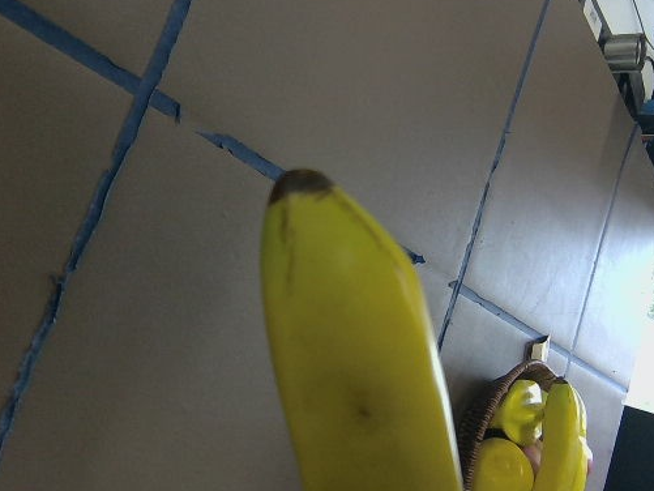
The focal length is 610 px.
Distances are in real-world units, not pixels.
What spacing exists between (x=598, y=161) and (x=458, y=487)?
84.4 centimetres

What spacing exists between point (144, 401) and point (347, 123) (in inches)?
9.52

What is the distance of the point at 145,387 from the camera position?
0.36 metres

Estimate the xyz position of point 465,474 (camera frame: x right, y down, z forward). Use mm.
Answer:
(143, 236, 625)

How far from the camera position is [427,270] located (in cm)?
57.6

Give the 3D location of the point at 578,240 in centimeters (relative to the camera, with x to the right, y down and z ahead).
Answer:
(36.7, -0.7, 87.3)

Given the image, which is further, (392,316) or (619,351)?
(619,351)

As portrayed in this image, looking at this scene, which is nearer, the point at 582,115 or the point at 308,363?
the point at 308,363

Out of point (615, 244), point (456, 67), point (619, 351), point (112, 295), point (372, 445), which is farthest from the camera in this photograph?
point (619, 351)

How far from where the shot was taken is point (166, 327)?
36.7cm

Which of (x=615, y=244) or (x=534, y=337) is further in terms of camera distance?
(x=615, y=244)

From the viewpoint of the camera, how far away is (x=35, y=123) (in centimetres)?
29.4

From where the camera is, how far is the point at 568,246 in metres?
0.84

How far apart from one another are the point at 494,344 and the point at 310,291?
60.6 centimetres

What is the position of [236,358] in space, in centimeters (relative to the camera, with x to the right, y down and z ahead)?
(-6.1, 7.6, 41.4)

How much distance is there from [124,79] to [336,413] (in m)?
0.25

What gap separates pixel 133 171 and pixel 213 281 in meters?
0.09

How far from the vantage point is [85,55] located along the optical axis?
0.31 meters

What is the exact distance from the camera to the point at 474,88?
58.8 cm

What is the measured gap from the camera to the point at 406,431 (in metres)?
0.14

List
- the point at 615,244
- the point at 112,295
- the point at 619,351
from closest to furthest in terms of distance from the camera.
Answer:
the point at 112,295 → the point at 615,244 → the point at 619,351

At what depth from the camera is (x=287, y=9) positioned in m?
0.40

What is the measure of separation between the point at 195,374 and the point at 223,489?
0.09 m
